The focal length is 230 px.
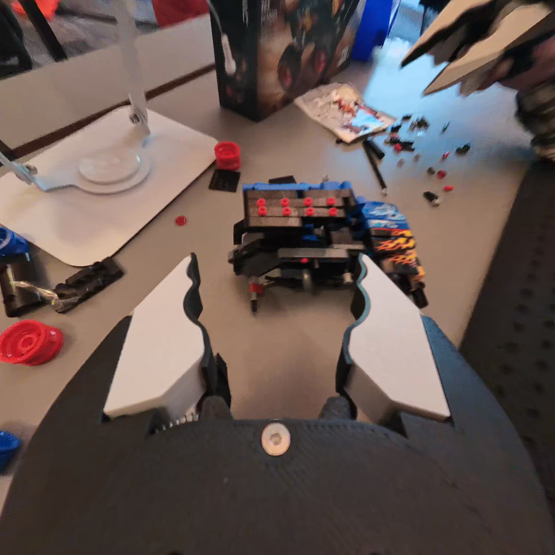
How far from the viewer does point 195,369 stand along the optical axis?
0.223ft

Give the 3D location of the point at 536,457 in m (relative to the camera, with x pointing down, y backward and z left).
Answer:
(0.124, -0.161, -0.178)

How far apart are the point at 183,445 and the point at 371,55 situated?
679 mm

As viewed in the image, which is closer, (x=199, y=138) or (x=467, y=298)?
(x=467, y=298)

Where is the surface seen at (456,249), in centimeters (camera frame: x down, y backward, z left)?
(-3.2, -26.5, -20.4)

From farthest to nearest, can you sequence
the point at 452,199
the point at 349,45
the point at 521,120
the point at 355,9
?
1. the point at 349,45
2. the point at 355,9
3. the point at 521,120
4. the point at 452,199

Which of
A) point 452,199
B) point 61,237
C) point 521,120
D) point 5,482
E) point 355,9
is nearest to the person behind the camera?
point 5,482

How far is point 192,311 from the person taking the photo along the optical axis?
99mm

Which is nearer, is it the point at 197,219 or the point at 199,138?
the point at 197,219

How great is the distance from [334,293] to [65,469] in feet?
0.679

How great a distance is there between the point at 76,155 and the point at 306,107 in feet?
1.061

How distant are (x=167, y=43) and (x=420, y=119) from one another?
1.545 feet

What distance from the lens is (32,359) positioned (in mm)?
174

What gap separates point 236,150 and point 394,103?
308 millimetres

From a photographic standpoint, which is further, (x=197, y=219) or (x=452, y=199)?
(x=452, y=199)

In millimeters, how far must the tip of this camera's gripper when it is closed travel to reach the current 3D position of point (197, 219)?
144

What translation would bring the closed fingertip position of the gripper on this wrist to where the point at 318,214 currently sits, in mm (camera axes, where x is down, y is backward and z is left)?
(-27, -6, -28)

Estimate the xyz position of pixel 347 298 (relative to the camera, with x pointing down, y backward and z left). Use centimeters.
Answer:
(2.1, -22.7, -6.8)

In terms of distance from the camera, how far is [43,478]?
0.154ft

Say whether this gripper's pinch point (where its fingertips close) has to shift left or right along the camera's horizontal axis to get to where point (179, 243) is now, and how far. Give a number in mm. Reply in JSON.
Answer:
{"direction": "left", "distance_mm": 101}

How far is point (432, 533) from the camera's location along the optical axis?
0.038 m

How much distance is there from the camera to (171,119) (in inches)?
12.96

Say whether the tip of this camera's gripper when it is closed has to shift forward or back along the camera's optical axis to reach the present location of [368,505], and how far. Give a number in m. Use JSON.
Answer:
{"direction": "back", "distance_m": 0.111}

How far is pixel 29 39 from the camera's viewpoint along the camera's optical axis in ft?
5.798

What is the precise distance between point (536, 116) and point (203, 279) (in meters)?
0.471

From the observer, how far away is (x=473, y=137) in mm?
370

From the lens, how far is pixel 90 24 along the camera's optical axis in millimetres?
1974
